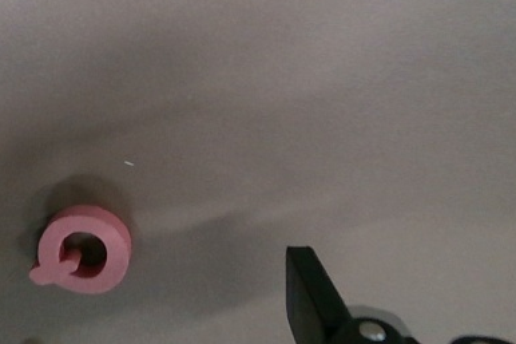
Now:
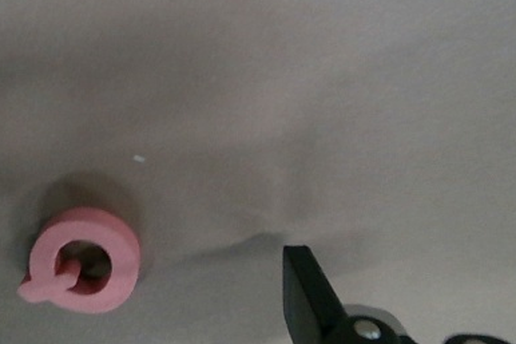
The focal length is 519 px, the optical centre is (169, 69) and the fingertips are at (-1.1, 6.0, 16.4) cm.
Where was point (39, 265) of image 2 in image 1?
[46, 253]
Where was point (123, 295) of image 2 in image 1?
[118, 277]
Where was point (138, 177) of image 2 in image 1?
[129, 177]
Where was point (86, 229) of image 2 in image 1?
[85, 223]
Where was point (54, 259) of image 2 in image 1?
[58, 248]
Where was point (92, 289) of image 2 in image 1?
[91, 273]
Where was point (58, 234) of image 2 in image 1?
[61, 227]
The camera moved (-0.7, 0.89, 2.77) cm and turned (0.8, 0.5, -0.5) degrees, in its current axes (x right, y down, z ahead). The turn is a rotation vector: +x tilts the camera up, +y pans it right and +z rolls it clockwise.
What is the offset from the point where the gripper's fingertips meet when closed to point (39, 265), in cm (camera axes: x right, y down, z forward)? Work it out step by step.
Match in image 1: (46, 253)
Lens distortion: small
Corrected for the turn = (46, 253) rotated by (-0.8, -0.5, 0.5) degrees = (39, 260)
Parallax in y = 260 - 265 = -5 px, too small to triangulate
Depth ≈ 15.3 cm
Right of the camera = (x - centre x) · depth / focal length = (39 - 169) · 15.3 / 519 = -3.8 cm
Down from the camera = (y - centre y) · depth / focal length = (265 - 69) · 15.3 / 519 = 5.8 cm
From the fingertips = (right, down, depth) - fingertips = (-3.8, 5.8, 15.3) - (-1.1, 6.0, 16.4) = (-2.7, -0.2, -1.1) cm
Between the fingers? maybe
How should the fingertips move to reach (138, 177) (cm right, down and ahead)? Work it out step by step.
Match in image 1: (129, 177)
Lens distortion: small
Corrected for the turn = (129, 177) rotated by (-0.8, -0.5, 0.5) degrees = (123, 184)
Parallax in x = 123 - 138 = -15 px
Pixels from centre = 123 - 169 = -46 px
Depth = (focal length · move right - pixels from centre · move ahead) / parallax = (519 · (-0.7) - (-46) · 2.77) / (-15) = (-363.3 - (-127.42)) / (-15) = -235.88 / (-15) = 15.7 cm
Right of the camera = (x - centre x) · depth / focal length = (138 - 169) · 15.7 / 519 = -0.9 cm
Down from the camera = (y - centre y) · depth / focal length = (177 - 69) · 15.7 / 519 = 3.3 cm
From the fingertips = (right, down, depth) - fingertips = (-0.9, 3.3, 15.7) - (-1.1, 6.0, 16.4) = (0.2, -2.7, -0.7) cm
Between the fingers? no
